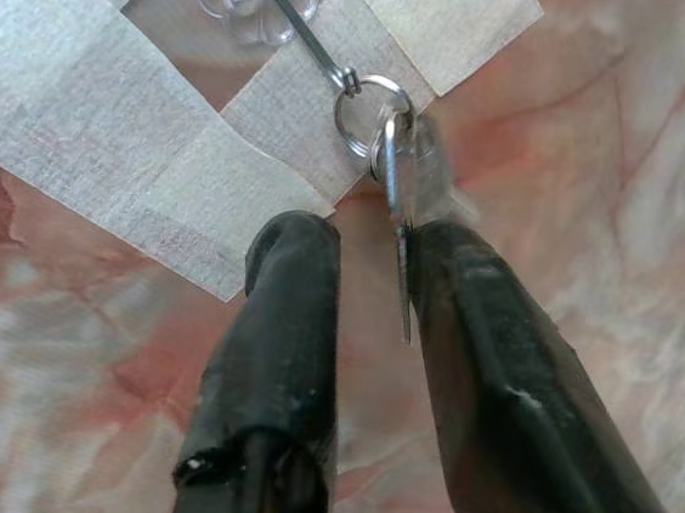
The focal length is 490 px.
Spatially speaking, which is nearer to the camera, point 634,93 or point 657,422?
point 634,93

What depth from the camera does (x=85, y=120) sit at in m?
0.10

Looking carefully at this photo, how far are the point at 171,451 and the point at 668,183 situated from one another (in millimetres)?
193

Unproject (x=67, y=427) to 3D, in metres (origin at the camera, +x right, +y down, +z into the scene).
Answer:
(-0.070, 0.043, 0.126)

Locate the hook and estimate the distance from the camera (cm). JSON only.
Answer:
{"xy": [310, 36], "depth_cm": 10.6}

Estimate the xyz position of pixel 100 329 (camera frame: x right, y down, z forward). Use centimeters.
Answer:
(-5.8, 1.7, 11.8)

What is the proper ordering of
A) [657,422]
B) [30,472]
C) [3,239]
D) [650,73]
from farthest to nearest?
[657,422], [650,73], [30,472], [3,239]

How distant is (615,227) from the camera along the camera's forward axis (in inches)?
6.96

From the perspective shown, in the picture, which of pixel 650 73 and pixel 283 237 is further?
pixel 650 73

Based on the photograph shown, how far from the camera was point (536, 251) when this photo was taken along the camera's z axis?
0.16 metres

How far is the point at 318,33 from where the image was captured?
107 mm

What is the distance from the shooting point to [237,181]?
11.4cm

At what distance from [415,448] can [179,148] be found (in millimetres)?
136

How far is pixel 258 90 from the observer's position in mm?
107

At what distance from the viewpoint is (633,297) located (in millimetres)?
202

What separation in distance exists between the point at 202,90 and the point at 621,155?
0.14m

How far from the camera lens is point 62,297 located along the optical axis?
0.11 meters

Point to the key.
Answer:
(398, 198)

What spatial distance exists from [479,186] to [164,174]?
0.282 ft
